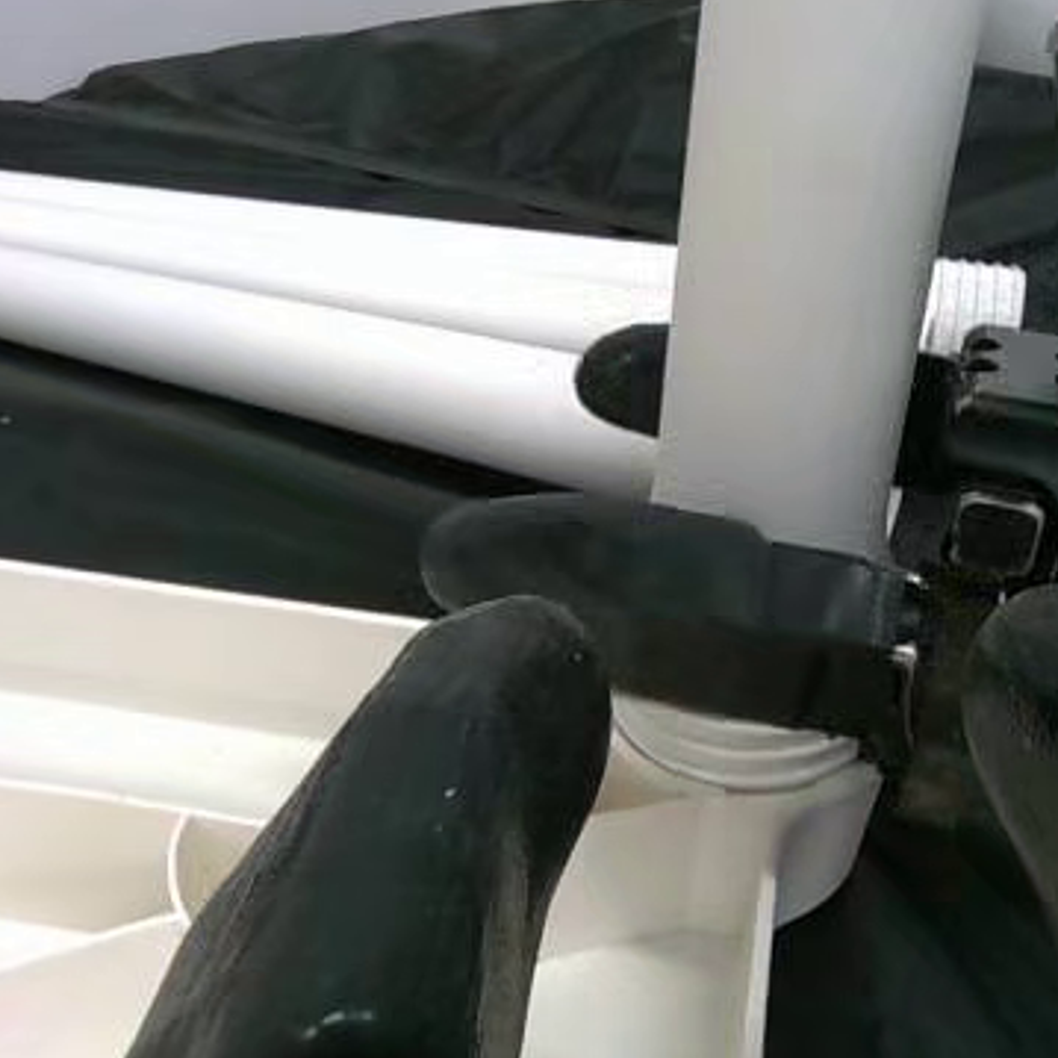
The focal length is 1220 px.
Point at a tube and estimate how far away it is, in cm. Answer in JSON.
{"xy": [446, 393], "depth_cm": 30.7}
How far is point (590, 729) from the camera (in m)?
0.096
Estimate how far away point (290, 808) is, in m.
0.072
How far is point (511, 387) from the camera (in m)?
0.302
